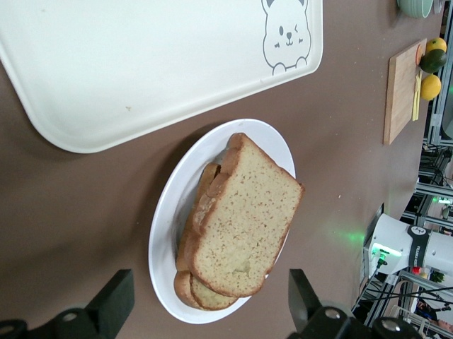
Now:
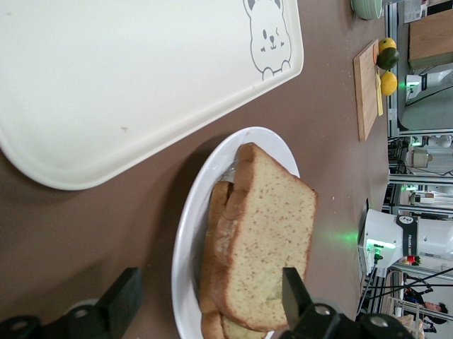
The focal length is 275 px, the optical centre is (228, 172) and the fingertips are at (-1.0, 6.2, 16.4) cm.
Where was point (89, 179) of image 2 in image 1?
[91, 146]
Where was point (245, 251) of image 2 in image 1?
[218, 226]
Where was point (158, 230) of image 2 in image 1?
[149, 195]
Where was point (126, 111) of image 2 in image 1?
[131, 93]
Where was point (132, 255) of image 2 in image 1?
[124, 212]
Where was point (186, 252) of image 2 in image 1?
[168, 218]
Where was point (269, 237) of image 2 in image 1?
[244, 218]
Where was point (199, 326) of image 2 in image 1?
[173, 281]
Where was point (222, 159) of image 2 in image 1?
[213, 144]
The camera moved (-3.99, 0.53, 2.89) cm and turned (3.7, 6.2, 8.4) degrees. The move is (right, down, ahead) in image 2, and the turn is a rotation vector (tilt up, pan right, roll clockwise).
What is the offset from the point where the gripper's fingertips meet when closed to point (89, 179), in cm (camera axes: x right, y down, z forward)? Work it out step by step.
Match in image 1: (91, 146)
Lens distortion: small
Corrected for the turn = (91, 146) rotated by (-3.7, -6.2, -8.4) degrees = (51, 186)
Parallax in x = 51 − 89 = -38 px
Pixels from centre = 51 − 228 = -177 px
Depth = (focal length × move right − pixels from centre × move ahead) ÷ parallax = (275 × (-3.99) − (-177) × 2.89) ÷ (-38) = (-1097.25 − (-511.53)) ÷ (-38) = -585.72 ÷ (-38) = 15.4 cm
Right of the camera = (x − centre x) × depth ÷ focal length = (89 − 228) × 15.4 ÷ 275 = -7.8 cm
Down from the camera = (y − centre y) × depth ÷ focal length = (179 − 172) × 15.4 ÷ 275 = 0.4 cm
From the fingertips = (right, down, depth) − fingertips = (-7.8, 0.4, 15.4) − (-1.0, 6.2, 16.4) = (-6.8, -5.8, -1.0) cm
Is that point where the fingertips would close? no
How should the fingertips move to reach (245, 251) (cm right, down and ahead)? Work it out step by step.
Match in image 1: (218, 226)
Lens distortion: small
Corrected for the turn = (218, 226) rotated by (-3.7, -6.2, -8.4) degrees = (197, 248)
Parallax in x = 197 − 245 = -48 px
Pixels from centre = 197 − 228 = -31 px
Depth = (focal length × move right − pixels from centre × move ahead) ÷ parallax = (275 × (-3.99) − (-31) × 2.89) ÷ (-48) = (-1097.25 − (-89.59)) ÷ (-48) = -1007.66 ÷ (-48) = 21.0 cm
Right of the camera = (x − centre x) × depth ÷ focal length = (245 − 228) × 21.0 ÷ 275 = 1.3 cm
Down from the camera = (y − centre y) × depth ÷ focal length = (251 − 172) × 21.0 ÷ 275 = 6.0 cm
From the fingertips = (right, down, depth) − fingertips = (1.3, 6.0, 21.0) − (-1.0, 6.2, 16.4) = (2.3, -0.2, 4.6) cm
Is that point where the fingertips would close? no
